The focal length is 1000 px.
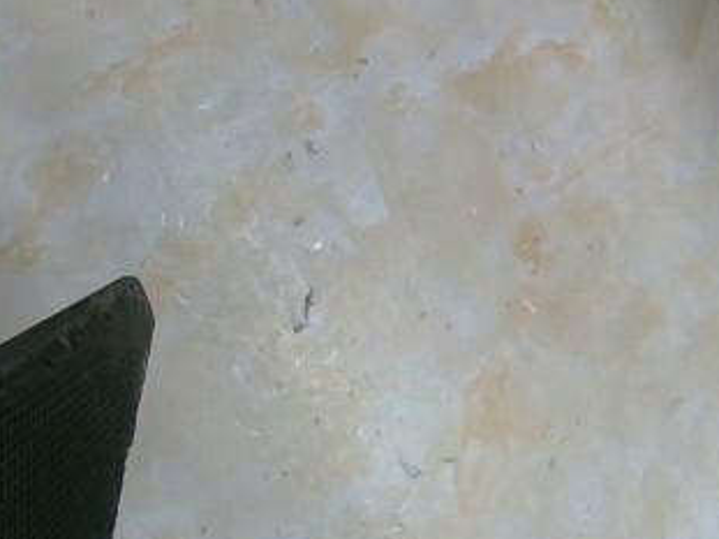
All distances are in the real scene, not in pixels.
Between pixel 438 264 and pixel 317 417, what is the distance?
0.05 m

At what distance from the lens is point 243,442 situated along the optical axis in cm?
24.6

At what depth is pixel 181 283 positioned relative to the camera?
0.24m

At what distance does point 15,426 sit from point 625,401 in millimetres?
231

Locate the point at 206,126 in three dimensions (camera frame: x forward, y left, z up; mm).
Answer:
(243, 36, 35)

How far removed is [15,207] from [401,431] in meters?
0.11

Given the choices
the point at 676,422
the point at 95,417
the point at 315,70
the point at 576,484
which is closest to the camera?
the point at 95,417

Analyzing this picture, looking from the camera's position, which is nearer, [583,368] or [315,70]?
[315,70]

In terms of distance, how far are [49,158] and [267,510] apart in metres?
0.10

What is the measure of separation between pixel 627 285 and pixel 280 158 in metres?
0.12

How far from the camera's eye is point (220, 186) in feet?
0.80

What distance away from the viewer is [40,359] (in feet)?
0.36

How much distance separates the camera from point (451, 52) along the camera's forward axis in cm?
27.7

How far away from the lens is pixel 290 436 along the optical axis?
9.90 inches

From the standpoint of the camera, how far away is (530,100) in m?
0.29

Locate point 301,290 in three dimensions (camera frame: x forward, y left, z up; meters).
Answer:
(0.254, 0.014, -0.005)

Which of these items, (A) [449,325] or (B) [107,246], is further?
(A) [449,325]

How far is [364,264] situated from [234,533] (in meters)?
0.07

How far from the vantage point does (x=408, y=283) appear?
0.880 ft

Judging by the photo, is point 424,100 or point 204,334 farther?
point 424,100

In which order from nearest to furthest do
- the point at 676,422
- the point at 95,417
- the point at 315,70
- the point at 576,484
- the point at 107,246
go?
the point at 95,417 < the point at 107,246 < the point at 315,70 < the point at 576,484 < the point at 676,422

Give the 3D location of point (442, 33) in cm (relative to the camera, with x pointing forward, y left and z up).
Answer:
(27.6, -2.4, 6.6)

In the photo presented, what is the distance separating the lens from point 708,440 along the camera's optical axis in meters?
0.32
